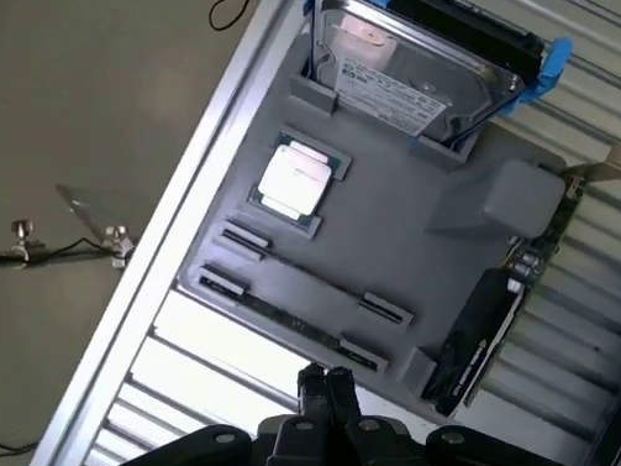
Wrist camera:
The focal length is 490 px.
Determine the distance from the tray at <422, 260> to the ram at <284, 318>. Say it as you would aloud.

eleven centimetres

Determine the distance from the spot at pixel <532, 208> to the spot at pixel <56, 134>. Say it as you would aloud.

one hundred twenty-six centimetres

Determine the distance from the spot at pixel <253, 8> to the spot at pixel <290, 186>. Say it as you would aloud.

one hundred two centimetres

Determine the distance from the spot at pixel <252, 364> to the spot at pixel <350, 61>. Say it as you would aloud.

twenty-two centimetres

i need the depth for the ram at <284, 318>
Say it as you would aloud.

thirty-four centimetres

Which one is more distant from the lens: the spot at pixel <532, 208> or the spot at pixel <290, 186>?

the spot at pixel <290, 186>

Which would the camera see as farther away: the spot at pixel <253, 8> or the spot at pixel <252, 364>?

the spot at pixel <253, 8>

